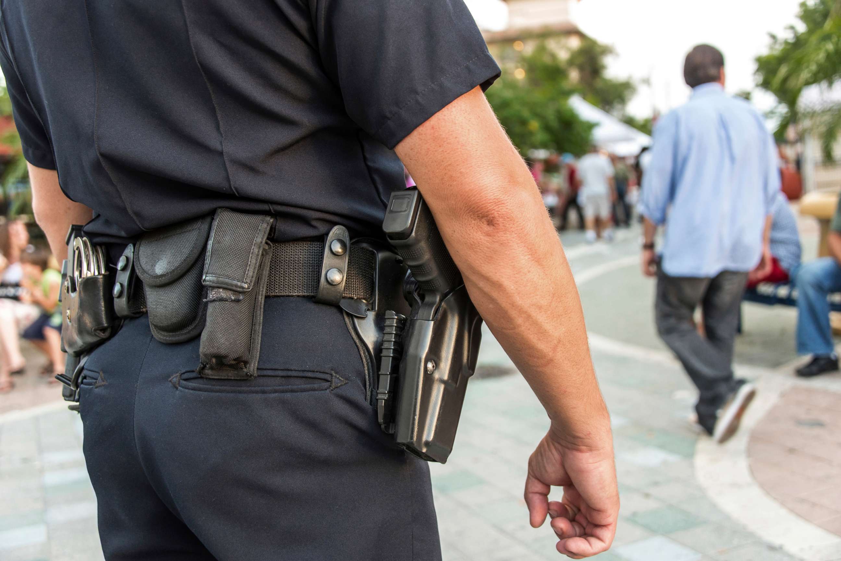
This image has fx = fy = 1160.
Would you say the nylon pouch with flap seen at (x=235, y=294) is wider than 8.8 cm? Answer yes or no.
no

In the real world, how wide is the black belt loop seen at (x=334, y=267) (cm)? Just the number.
2.4

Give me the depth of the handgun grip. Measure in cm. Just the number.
108.9

